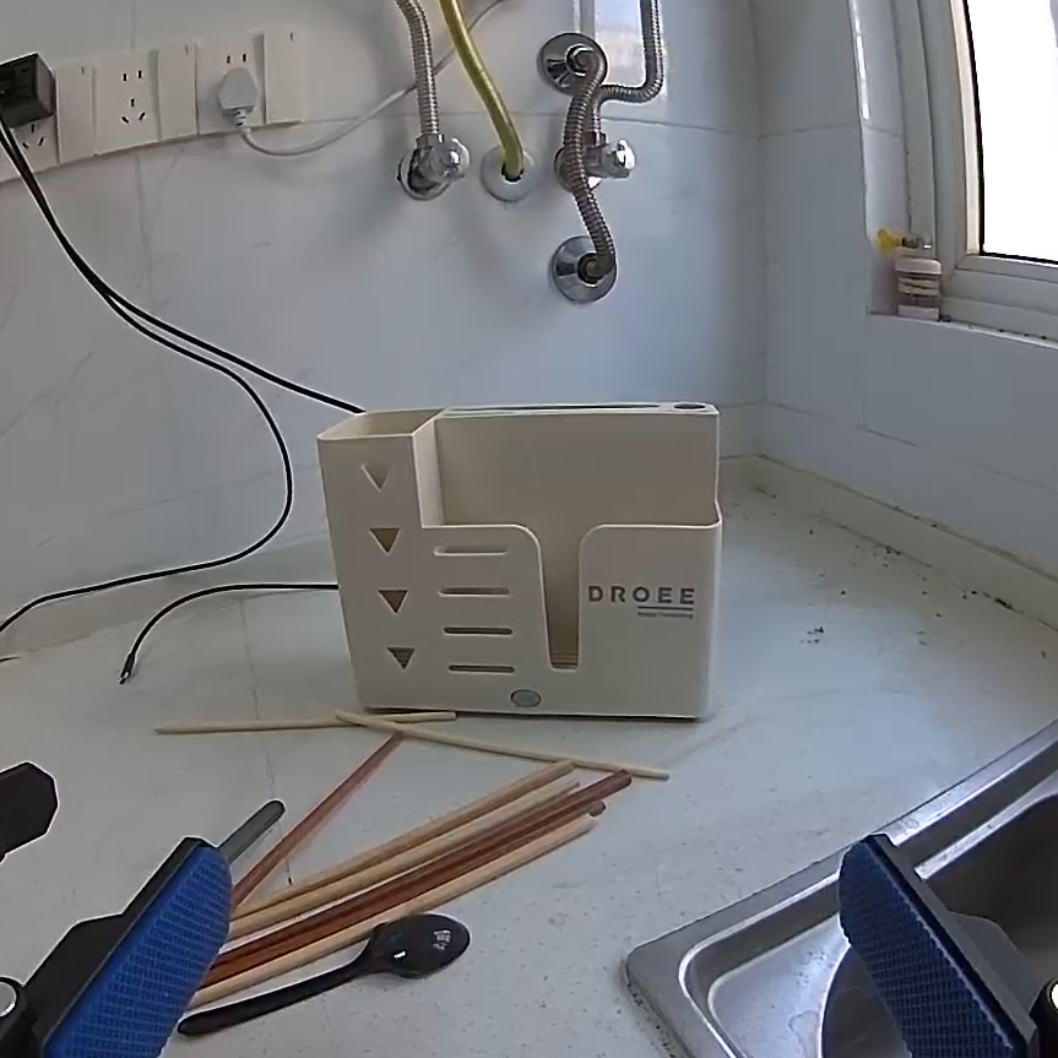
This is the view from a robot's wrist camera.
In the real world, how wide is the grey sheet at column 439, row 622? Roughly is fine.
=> Not in view.
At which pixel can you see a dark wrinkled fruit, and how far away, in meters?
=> Not in the image.
